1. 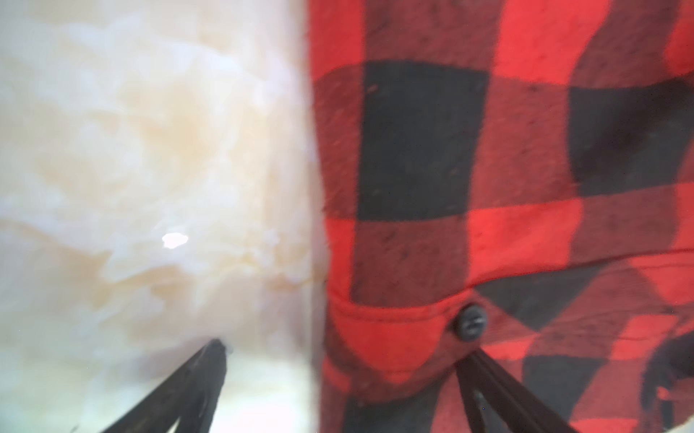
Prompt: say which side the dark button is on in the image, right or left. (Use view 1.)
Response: right

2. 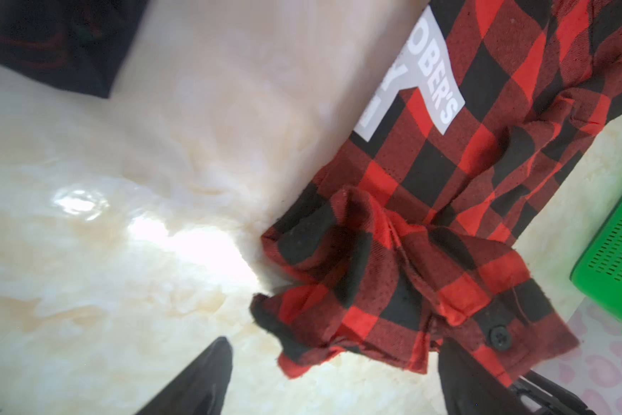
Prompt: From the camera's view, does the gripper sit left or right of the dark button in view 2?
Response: left

